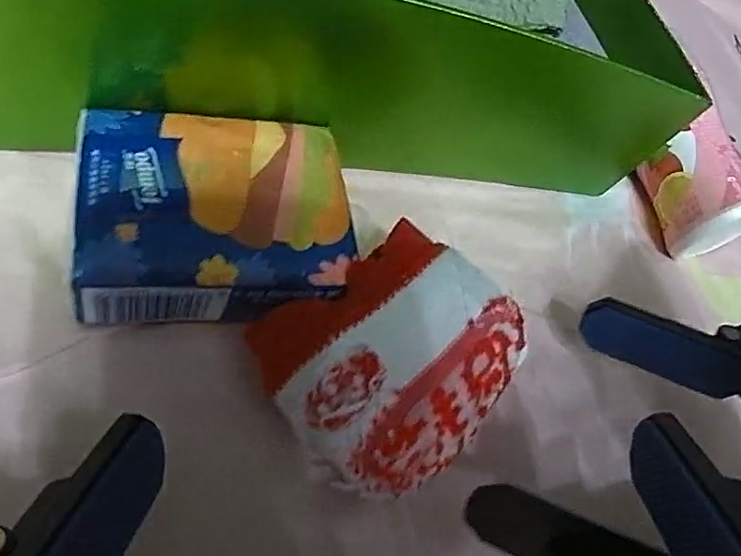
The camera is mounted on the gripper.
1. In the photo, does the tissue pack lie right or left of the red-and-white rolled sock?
left
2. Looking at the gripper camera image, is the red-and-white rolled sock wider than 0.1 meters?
No.
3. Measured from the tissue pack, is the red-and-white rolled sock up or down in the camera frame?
down
